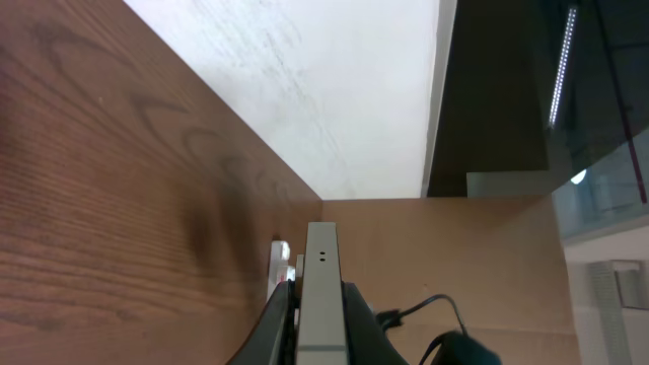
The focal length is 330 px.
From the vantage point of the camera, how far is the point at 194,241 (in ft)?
1.630

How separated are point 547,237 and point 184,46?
3.634 ft

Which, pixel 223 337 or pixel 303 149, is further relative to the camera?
pixel 303 149

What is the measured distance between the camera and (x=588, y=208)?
301.7 cm

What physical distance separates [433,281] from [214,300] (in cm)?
74.6

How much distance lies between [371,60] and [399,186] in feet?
2.058

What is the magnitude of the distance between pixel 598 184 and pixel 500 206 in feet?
8.707

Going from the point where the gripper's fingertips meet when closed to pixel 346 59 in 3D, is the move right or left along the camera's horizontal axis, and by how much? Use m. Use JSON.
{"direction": "right", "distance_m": 0.028}

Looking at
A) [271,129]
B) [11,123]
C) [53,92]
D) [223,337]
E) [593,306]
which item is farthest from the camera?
[593,306]

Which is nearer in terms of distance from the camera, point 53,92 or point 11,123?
point 11,123

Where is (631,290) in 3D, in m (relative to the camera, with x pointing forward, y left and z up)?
(2.643, -2.462, -0.870)

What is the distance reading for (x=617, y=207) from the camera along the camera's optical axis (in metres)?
2.627

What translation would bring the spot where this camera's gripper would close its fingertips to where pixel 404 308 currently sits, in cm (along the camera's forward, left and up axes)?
(95.6, -24.7, -36.8)

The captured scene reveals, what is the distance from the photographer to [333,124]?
0.662 metres

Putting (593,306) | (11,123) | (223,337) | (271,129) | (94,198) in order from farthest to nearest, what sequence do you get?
(593,306), (271,129), (223,337), (94,198), (11,123)

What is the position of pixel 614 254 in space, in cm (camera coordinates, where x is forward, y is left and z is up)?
(248.6, -218.8, -54.9)

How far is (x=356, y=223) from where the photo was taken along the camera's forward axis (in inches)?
46.75

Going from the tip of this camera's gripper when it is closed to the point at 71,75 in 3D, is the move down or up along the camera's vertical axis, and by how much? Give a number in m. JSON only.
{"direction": "up", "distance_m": 0.138}

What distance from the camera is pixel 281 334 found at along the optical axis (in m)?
0.066

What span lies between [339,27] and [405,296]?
2.929ft

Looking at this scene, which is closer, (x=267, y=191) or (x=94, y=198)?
(x=94, y=198)

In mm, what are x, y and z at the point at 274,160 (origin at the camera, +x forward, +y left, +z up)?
(814, 130, 55)

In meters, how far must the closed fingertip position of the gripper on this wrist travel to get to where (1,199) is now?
0.307

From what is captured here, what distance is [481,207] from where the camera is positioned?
1.095 meters

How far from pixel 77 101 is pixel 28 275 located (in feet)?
0.541

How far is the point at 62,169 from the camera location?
0.306m

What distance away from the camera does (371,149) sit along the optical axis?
30.46 inches
